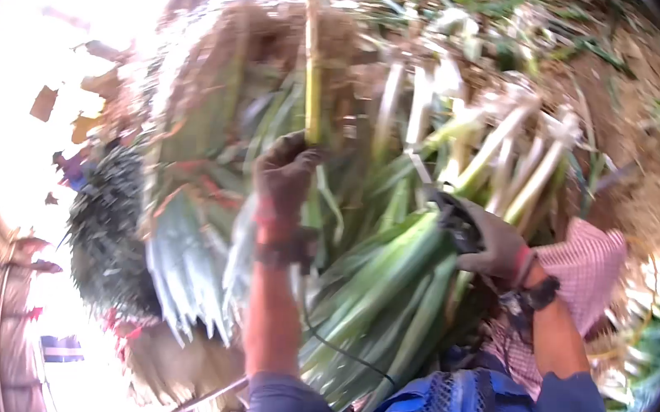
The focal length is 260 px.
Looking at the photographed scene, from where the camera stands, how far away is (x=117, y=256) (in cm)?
98.0

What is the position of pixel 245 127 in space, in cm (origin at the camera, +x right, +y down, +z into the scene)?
(-18.8, -17.4, 52.8)

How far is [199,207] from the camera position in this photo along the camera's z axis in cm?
51.7

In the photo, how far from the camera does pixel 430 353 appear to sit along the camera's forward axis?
34.0 cm

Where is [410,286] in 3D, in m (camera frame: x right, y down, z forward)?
(0.134, 0.134, 0.392)

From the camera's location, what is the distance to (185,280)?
584 millimetres

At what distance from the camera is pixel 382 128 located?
1.872 ft

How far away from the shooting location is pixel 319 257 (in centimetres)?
50.1

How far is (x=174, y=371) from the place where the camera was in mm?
772

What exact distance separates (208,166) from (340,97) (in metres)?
0.369

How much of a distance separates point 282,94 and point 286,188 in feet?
1.016

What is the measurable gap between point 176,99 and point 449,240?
2.205ft

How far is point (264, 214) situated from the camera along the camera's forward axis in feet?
0.978

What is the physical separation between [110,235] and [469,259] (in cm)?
153.6

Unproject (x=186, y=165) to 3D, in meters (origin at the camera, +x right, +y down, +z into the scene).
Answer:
(-0.322, -0.092, 0.506)

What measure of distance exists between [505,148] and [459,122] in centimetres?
11.2

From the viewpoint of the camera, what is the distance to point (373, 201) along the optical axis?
534 millimetres
